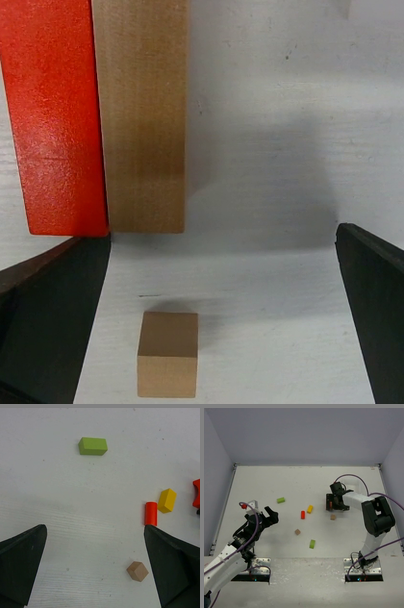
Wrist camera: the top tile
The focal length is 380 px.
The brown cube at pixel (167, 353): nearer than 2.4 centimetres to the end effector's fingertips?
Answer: no
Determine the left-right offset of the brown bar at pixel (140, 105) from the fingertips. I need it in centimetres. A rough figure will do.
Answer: left 2 centimetres
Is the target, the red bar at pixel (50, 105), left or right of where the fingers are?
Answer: left
